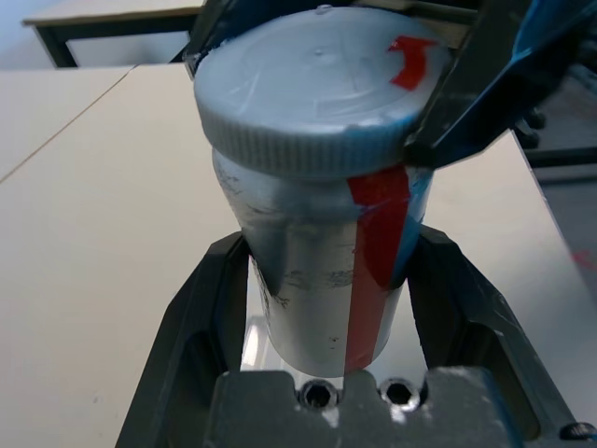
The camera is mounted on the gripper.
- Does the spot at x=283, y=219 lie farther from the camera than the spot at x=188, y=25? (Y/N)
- N.
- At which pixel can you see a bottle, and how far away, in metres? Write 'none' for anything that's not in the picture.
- x=321, y=272, 0.100 m
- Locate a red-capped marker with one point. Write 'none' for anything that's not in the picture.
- none
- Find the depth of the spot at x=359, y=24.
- About 0.091 m.
